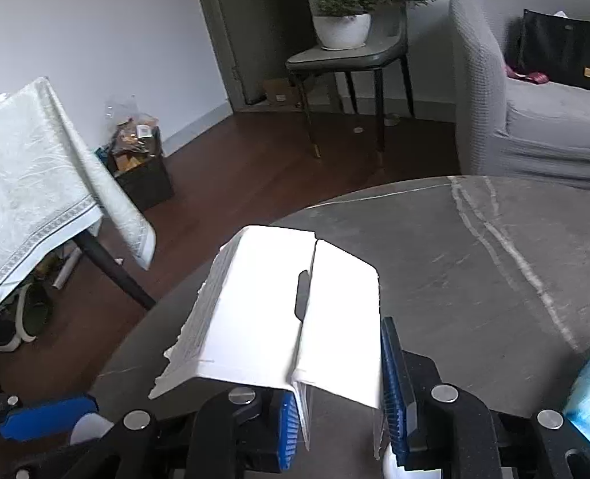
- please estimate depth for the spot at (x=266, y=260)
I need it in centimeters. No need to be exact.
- Depth: 13 cm.
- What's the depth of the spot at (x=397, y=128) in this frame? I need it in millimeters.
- Maybe 1512 mm.
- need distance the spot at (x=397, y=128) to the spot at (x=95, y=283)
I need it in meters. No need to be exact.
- They're about 1.45 m apart.
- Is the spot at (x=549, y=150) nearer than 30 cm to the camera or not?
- Nope
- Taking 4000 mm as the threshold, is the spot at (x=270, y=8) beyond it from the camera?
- Nope
